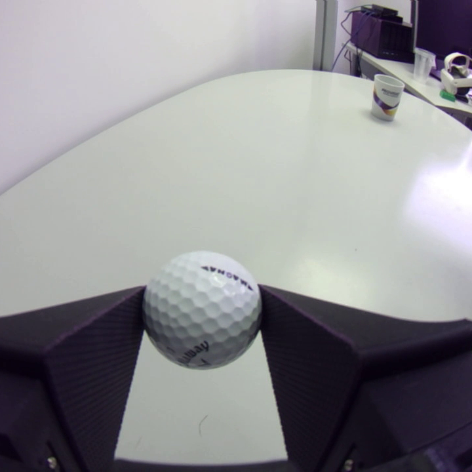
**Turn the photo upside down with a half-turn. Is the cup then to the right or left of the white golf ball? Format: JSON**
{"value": "left"}

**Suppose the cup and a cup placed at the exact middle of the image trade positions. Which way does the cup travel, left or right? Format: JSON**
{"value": "right"}

